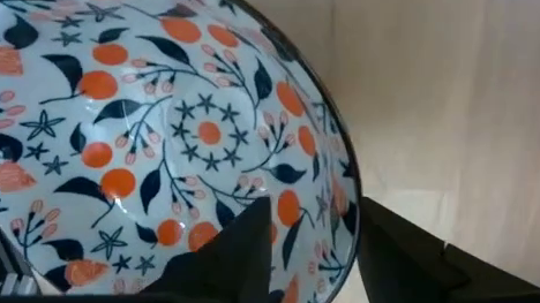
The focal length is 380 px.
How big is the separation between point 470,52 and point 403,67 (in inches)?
0.83

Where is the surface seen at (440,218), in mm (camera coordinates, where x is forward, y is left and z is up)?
(144, -67, -26)

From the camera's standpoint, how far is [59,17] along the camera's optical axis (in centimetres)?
10.8

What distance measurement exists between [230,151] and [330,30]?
5.5cm

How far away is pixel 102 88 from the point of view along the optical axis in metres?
0.13

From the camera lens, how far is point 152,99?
0.442 feet

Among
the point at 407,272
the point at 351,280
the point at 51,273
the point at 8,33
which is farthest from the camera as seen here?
the point at 351,280

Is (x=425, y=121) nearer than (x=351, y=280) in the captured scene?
Yes

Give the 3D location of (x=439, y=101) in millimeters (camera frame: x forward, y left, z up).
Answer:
(127, -58, 17)

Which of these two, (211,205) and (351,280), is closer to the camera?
(211,205)

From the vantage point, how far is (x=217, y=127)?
135 millimetres

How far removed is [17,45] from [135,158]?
0.166 ft

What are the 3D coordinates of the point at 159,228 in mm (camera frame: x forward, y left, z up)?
(143, 41, -29)

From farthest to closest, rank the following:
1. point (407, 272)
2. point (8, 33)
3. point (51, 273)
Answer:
point (51, 273) > point (8, 33) > point (407, 272)

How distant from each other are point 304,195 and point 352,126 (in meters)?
0.04

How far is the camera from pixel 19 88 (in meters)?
0.12

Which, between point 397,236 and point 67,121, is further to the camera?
point 67,121

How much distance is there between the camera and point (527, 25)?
0.11m

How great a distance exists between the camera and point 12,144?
0.13m

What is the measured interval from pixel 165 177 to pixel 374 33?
0.09 m

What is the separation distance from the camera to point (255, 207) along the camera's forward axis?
9.5cm

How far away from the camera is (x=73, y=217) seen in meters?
0.14

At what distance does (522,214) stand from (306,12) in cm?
10.8
